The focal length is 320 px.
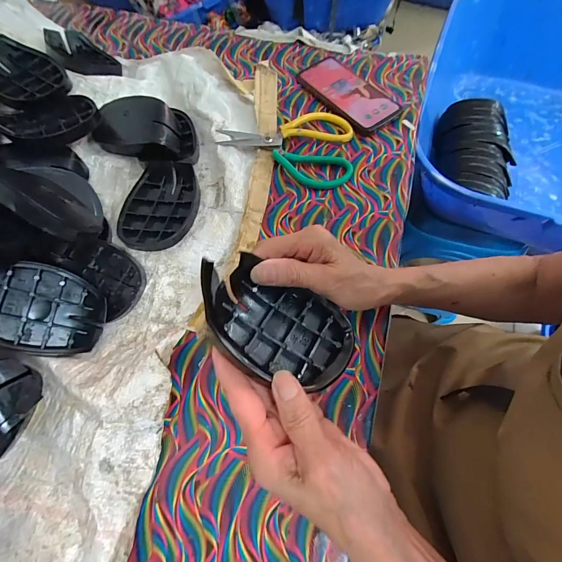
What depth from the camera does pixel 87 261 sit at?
35.6 centimetres

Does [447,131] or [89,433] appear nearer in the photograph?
[89,433]

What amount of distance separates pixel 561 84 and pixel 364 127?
750 millimetres

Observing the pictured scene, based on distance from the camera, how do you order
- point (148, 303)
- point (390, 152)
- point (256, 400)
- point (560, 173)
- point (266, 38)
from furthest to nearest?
1. point (560, 173)
2. point (266, 38)
3. point (390, 152)
4. point (148, 303)
5. point (256, 400)

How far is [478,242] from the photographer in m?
0.677

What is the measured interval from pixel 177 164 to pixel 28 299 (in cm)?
22.5

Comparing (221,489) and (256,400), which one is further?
(221,489)

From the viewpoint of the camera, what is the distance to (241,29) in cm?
54.4

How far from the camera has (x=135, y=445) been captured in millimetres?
293

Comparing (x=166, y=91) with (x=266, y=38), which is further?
(x=266, y=38)

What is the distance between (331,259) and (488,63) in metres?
0.929

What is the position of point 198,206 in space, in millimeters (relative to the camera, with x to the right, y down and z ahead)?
(-109, -99, 407)

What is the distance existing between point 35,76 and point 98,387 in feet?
1.377

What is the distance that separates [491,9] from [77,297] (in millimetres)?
1094

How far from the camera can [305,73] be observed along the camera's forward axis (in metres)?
0.492

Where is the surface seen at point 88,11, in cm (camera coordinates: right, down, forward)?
(-37.2, -51.9, 58.5)

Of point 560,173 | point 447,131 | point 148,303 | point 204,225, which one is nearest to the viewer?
point 148,303

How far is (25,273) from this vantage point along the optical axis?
1.027ft

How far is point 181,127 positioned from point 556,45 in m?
0.988

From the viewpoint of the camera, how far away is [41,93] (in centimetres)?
39.8

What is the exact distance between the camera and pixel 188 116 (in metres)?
0.457

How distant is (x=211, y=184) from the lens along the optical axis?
423mm

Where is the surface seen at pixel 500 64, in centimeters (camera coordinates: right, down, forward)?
(56.6, -56.2, 81.7)
